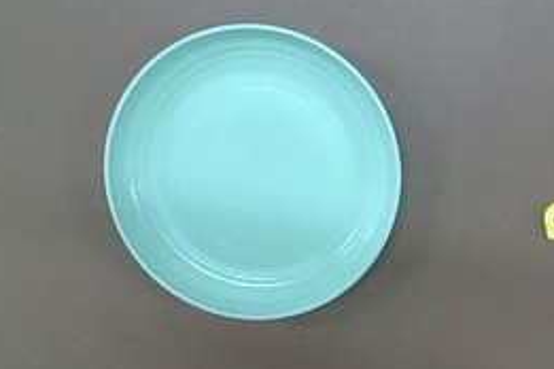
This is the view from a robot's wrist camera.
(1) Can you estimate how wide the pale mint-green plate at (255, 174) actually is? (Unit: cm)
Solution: 19.7
